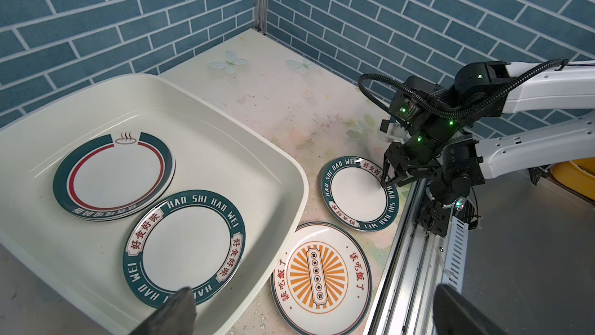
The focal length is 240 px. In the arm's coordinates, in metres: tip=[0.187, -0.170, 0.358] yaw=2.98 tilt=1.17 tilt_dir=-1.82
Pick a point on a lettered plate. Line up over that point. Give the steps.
Lettered plate: pixel (320, 276)
Spot straight below the gripper: below the image
Gap right in the image ~ 0.087 m
Gap up in the image ~ 0.100 m
Image right, in the arm's axes = (cos(yaw), sin(yaw)) = (cos(2.98), sin(2.98)) = (-0.987, 0.161)
Image up, in the arm's axes = (-sin(yaw), cos(yaw)) = (-0.161, -0.987)
Move = gap right * image right + gap up * image up = 0.087 * (-0.987, 0.161) + 0.100 * (-0.161, -0.987) = (-0.102, -0.085) m
Goal = tip + move = (0.187, -0.170) + (-0.102, -0.085) = (0.085, -0.255) m
Length of the move = sqrt((-0.102)**2 + (-0.085)**2) = 0.133 m
Lined up to begin with (within 0.02 m)? 0.133 >= 0.02, so no
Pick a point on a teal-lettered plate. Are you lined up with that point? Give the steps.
Teal-lettered plate: pixel (186, 241)
Spot straight below the gripper: below the image
Gap right in the image ~ -0.146 m
Gap up in the image ~ 0.137 m
Image right, in the arm's axes = (cos(yaw), sin(yaw)) = (cos(2.98), sin(2.98)) = (-0.987, 0.161)
Image up, in the arm's axes = (-sin(yaw), cos(yaw)) = (-0.161, -0.987)
Move = gap right * image right + gap up * image up = -0.146 * (-0.987, 0.161) + 0.137 * (-0.161, -0.987) = (0.122, -0.159) m
Goal = tip + move = (0.187, -0.170) + (0.122, -0.159) = (0.309, -0.329) m
Length of the move = sqrt(0.122**2 + (-0.159)**2) = 0.200 m
Lined up (within 0.02 m)? 0.200 >= 0.02, so no
